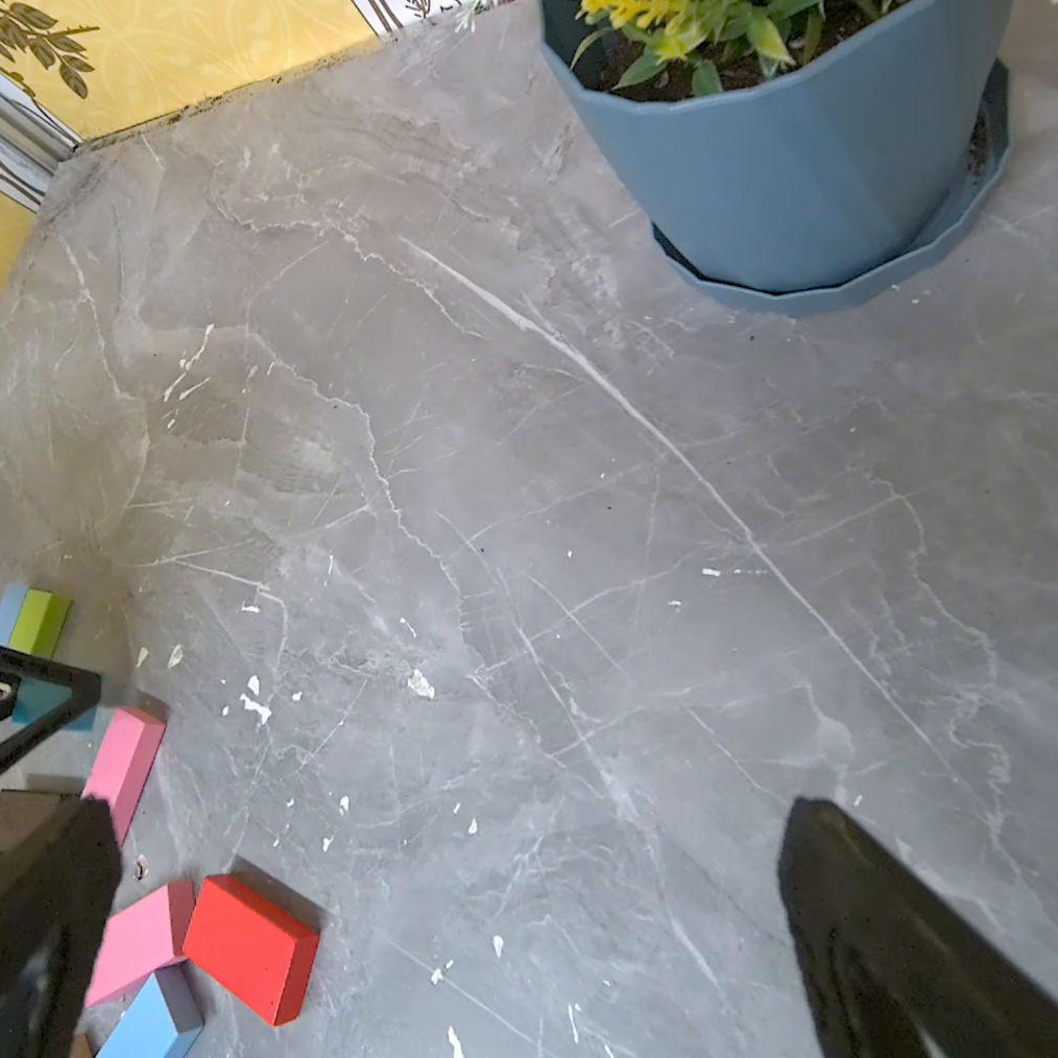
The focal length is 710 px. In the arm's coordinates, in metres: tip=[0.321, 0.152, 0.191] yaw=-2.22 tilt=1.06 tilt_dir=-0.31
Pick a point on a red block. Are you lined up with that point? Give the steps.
Red block: at (254, 946)
Going straight down, the gripper lands at: (720, 851)
Offset right in the picture: about -0.190 m
Offset up in the picture: about -0.035 m
Picture right, in the arm's axes = (cos(yaw), sin(yaw)) = (cos(-2.22), sin(-2.22)) = (-0.605, -0.797)
Picture up, in the arm's axes = (-sin(yaw), cos(yaw)) = (0.797, -0.605)
Move = offset right * picture right + offset up * picture up = -0.190 * (-0.605, -0.797) + (-0.035) * (0.797, -0.605) = (0.087, 0.173) m
Goal = tip + move = (0.321, 0.152) + (0.087, 0.173) = (0.408, 0.325) m
Distance to move = sqrt(0.087^2 + 0.173^2) = 0.194 m
Lined up (within 0.02 m)? 0.194 >= 0.02, so no
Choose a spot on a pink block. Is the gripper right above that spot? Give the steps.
Pink block: at (149, 930)
Going straight down, the gripper lands at: (720, 851)
Offset right in the picture: about -0.256 m
Offset up in the picture: about -0.032 m
Picture right, in the arm's axes = (cos(yaw), sin(yaw)) = (cos(-2.22), sin(-2.22)) = (-0.605, -0.797)
Picture up, in the arm's axes = (-sin(yaw), cos(yaw)) = (0.797, -0.605)
Move = offset right * picture right + offset up * picture up = -0.256 * (-0.605, -0.797) + (-0.032) * (0.797, -0.605) = (0.129, 0.223) m
Goal = tip + move = (0.321, 0.152) + (0.129, 0.223) = (0.450, 0.375) m
Distance to move = sqrt(0.129^2 + 0.223^2) = 0.258 m
Lined up (within 0.02 m)? 0.258 >= 0.02, so no
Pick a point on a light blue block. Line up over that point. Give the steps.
Light blue block: at (155, 1012)
Going straight down, the gripper lands at: (720, 851)
Offset right in the picture: about -0.244 m
Offset up in the picture: about -0.059 m
Picture right, in the arm's axes = (cos(yaw), sin(yaw)) = (cos(-2.22), sin(-2.22)) = (-0.605, -0.797)
Picture up, in the arm's axes = (-sin(yaw), cos(yaw)) = (0.797, -0.605)
Move = offset right * picture right + offset up * picture up = -0.244 * (-0.605, -0.797) + (-0.059) * (0.797, -0.605) = (0.101, 0.230) m
Goal = tip + move = (0.321, 0.152) + (0.101, 0.230) = (0.422, 0.382) m
Distance to move = sqrt(0.101^2 + 0.230^2) = 0.251 m
Lined up before moving (within 0.02 m)? 0.251 >= 0.02, so no
